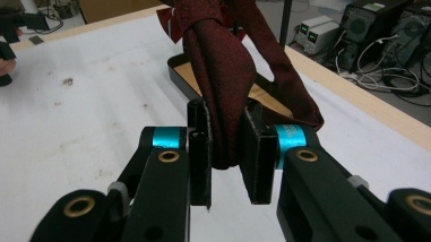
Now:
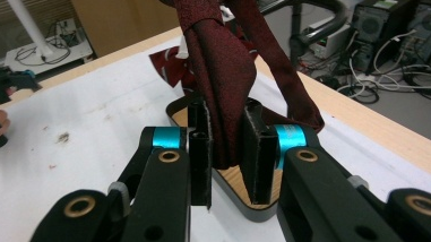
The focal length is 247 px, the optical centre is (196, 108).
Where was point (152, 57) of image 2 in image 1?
[158, 12]
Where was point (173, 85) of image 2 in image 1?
[175, 41]
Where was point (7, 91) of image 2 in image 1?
[16, 31]
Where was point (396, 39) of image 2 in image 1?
[380, 41]
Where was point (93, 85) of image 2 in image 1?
[96, 41]
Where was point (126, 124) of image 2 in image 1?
[128, 75]
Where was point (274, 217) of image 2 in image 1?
hidden
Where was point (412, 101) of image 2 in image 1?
[388, 99]
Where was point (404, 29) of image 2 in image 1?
[388, 33]
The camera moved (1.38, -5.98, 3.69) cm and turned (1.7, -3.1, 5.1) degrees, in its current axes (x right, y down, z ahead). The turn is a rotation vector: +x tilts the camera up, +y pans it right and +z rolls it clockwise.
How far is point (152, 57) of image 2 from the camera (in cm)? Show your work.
Same point in image 1: (158, 12)
Lens distortion: small
Without the rotation = (158, 12) rotated by (-1.7, 3.1, -5.1) degrees = (164, 24)
Shift in y = 24 - 57 = -33 px
Pixels from centre = 24 - 108 = -84 px
Depth = (focal length · move down - pixels from centre · move ahead) / shift = (247 · (-5.98) - (-84) · 3.69) / (-33) = (-1477.06 - (-309.96)) / (-33) = -1167.1 / (-33) = 35.4 cm
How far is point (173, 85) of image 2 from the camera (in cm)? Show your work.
Same point in image 1: (175, 41)
Lens distortion: small
Without the rotation = (175, 41) rotated by (-1.7, 3.1, -5.1) degrees = (183, 51)
Shift in y = 51 - 85 = -34 px
Pixels from centre = 51 - 108 = -57 px
Depth = (focal length · move down - pixels from centre · move ahead) / shift = (247 · (-5.98) - (-57) · 3.69) / (-34) = (-1477.06 - (-210.33)) / (-34) = -1266.73 / (-34) = 37.3 cm
